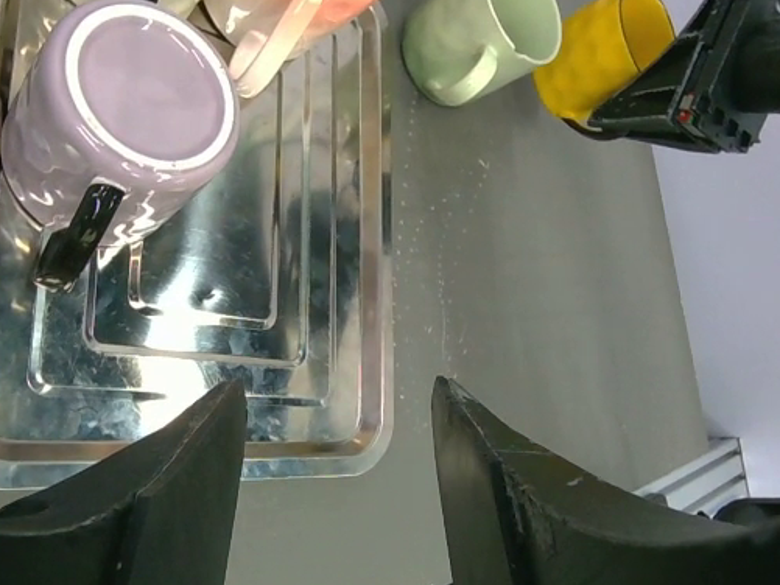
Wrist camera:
Bucketing x into two bins where bin 0 is the left half, which does the yellow mug fall in, column 0 or column 1?
1. column 1 2. column 0
-> 1
If the gripper pushed the yellow mug sideways away from itself, which way would the yellow mug slide, left or right, from the camera's view?
1. right 2. left
-> 1
If the arm reached for the image centre instead of the metal tray seen at 260,288, which way would it need to shift to reach the metal tray seen at 260,288, right or left?
1. left 2. right
-> 1
